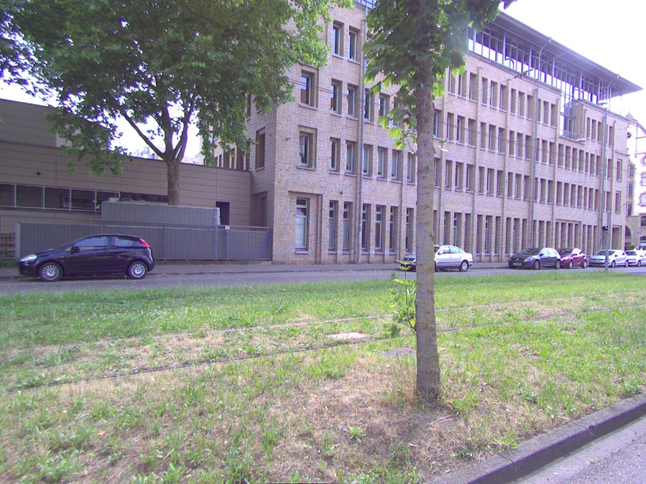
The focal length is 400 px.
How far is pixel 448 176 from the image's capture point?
29274 mm

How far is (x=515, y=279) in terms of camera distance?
15.2 meters

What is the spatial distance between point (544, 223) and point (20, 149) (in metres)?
39.1

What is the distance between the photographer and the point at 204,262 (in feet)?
62.4

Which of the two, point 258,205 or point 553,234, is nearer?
point 258,205

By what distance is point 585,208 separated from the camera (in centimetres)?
4082

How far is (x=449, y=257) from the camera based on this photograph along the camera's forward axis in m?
22.3

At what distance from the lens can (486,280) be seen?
14844 millimetres

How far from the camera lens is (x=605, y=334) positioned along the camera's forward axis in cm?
647

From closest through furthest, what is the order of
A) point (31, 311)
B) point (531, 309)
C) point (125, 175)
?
point (31, 311) < point (531, 309) < point (125, 175)

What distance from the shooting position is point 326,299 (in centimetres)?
879

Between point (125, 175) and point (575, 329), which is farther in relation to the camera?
point (125, 175)

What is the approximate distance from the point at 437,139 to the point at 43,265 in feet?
41.9

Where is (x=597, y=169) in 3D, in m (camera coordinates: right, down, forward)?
(27.85, -7.09, 41.81)

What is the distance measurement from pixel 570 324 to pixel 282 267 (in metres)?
12.8

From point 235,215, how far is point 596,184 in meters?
38.1

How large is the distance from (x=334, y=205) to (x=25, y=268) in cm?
1577

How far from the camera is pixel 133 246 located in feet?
43.0

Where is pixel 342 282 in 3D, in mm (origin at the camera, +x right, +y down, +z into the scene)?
(593, 1181, 12227)

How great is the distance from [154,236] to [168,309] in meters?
12.3

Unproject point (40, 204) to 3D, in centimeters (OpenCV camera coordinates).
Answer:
(-1318, -169, 1800)

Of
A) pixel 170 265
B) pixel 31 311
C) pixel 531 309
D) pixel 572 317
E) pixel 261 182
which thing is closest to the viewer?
pixel 31 311

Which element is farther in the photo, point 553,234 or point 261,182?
point 553,234
